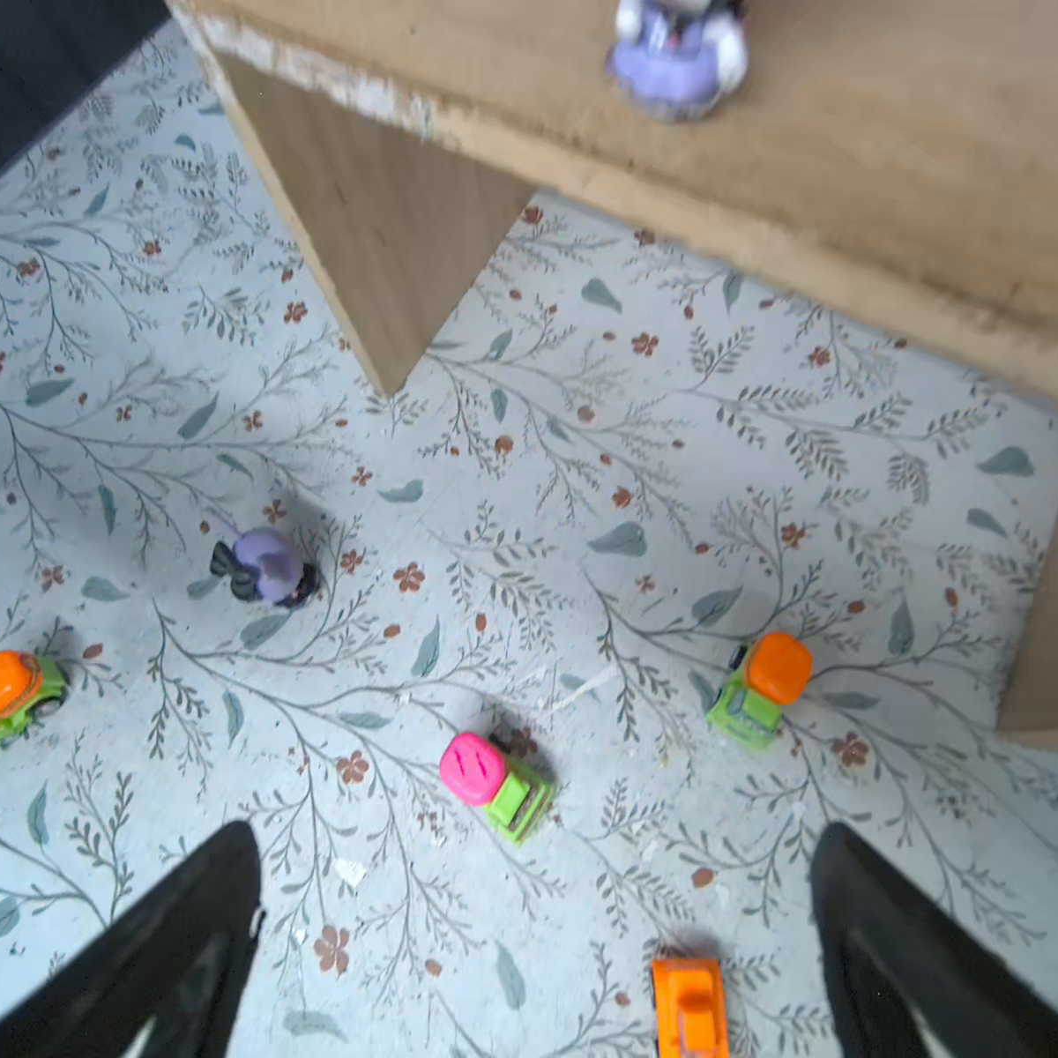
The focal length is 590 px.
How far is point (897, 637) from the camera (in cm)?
31.1
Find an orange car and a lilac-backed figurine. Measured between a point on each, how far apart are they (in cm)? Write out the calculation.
Orange car: at (688, 979), depth ≈ 24.8 cm
Lilac-backed figurine: at (676, 56), depth ≈ 13.4 cm
Gap across the image ≈ 28.1 cm
Depth gap = 24.8 − 13.4 = 11.4 cm
Total distance = √(gap across the image² + depth gap²) = √(28.1² + 11.4²) = 30.3 cm
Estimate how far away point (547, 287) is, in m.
0.398
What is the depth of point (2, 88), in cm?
50.4
